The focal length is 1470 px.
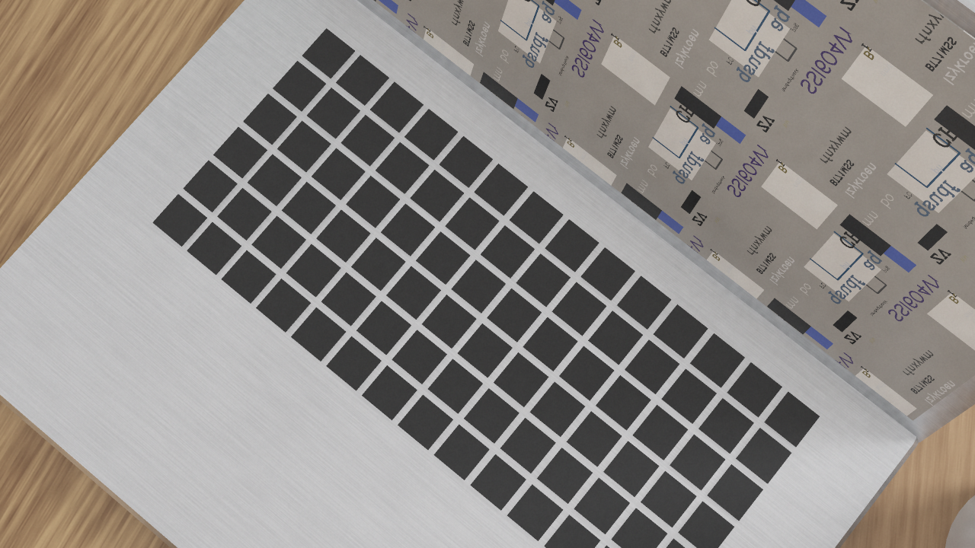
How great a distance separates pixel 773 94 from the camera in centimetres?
50.1

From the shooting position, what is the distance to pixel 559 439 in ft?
1.94

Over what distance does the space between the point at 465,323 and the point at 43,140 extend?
0.20 metres

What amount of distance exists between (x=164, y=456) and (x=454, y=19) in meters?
0.21

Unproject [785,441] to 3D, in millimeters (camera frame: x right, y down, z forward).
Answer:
(120, 68, 592)

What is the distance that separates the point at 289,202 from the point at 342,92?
0.173 ft

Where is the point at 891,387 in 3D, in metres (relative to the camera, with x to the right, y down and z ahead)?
(0.159, 0.045, 0.579)

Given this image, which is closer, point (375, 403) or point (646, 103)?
point (646, 103)

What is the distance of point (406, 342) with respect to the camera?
60.1 centimetres

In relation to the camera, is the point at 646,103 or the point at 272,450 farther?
the point at 272,450

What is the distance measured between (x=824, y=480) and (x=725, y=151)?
0.477ft

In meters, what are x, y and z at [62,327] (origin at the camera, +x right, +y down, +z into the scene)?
(-0.174, 0.022, 0.601)

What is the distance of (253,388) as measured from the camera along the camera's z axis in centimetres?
59.6

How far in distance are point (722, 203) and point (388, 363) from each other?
14.9 centimetres

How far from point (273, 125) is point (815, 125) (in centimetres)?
23.5

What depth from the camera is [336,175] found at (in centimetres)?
61.4

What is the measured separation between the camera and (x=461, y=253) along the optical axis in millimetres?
607

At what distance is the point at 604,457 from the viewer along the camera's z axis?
0.59 m

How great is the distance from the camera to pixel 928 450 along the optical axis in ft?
1.98

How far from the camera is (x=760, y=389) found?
0.60m
